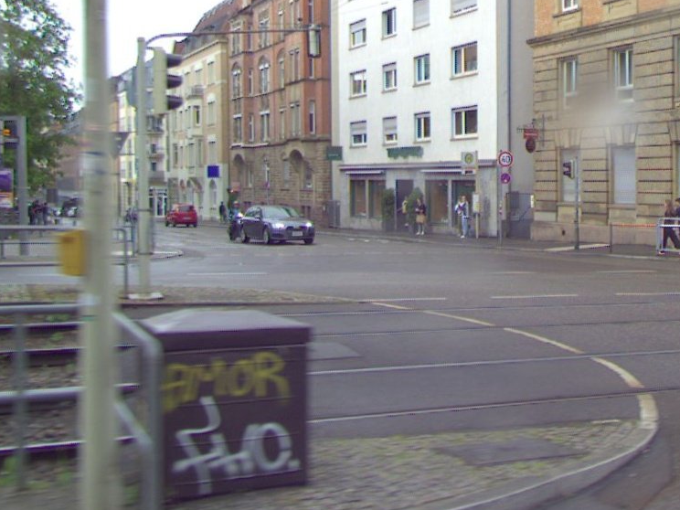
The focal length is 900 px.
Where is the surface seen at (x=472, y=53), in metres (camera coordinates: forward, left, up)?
(43.43, -6.55, 9.52)

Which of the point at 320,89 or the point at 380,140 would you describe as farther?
the point at 320,89

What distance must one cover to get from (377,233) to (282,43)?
25.7m

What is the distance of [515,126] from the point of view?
3874 cm

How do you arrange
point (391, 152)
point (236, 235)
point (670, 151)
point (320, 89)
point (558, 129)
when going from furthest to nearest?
point (320, 89)
point (391, 152)
point (236, 235)
point (558, 129)
point (670, 151)

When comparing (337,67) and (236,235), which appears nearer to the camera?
(236,235)

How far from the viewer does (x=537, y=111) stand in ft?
115

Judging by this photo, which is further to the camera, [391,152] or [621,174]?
[391,152]

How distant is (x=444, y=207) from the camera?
45.1 meters

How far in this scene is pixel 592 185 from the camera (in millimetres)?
32332

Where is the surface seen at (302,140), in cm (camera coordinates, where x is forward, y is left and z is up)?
(5785, 230, 709)

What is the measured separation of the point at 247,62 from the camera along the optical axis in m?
69.3

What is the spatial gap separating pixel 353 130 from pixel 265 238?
20708mm

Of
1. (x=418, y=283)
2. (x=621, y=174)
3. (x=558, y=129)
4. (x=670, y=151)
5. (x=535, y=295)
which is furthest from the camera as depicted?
(x=558, y=129)

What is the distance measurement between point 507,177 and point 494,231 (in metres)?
2.35

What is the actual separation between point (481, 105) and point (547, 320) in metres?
29.6

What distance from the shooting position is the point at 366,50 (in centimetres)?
5008

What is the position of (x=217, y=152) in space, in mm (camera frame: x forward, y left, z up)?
(80319, 10688, 8772)

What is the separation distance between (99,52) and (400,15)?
143 feet

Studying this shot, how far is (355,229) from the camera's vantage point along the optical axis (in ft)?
150

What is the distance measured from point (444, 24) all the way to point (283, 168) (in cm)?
2473

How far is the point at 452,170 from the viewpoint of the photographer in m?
41.9

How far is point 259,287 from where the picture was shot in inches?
520
